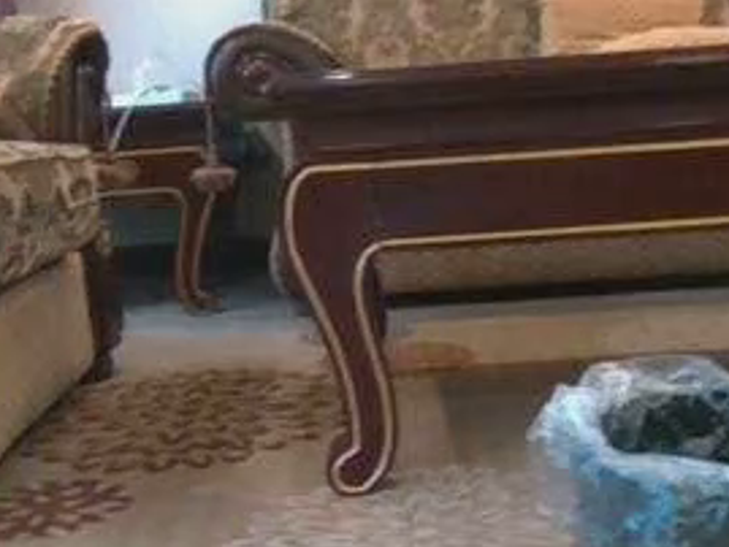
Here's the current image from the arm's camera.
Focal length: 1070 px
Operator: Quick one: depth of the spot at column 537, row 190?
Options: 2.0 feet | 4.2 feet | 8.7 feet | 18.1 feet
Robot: 4.2 feet
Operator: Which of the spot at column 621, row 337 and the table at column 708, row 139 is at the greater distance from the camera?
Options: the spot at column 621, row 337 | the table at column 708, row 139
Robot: the spot at column 621, row 337
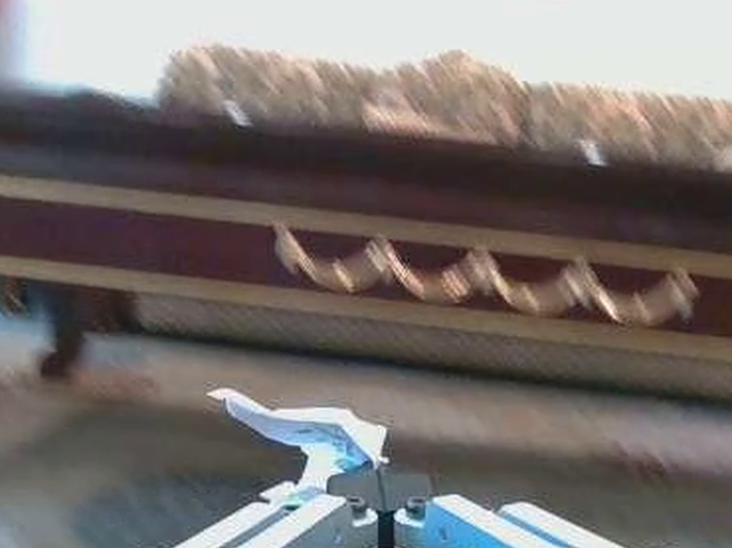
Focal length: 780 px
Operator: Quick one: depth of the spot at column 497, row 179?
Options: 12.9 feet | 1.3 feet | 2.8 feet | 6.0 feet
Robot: 2.8 feet
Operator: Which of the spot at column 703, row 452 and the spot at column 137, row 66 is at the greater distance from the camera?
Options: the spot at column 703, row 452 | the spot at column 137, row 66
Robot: the spot at column 137, row 66
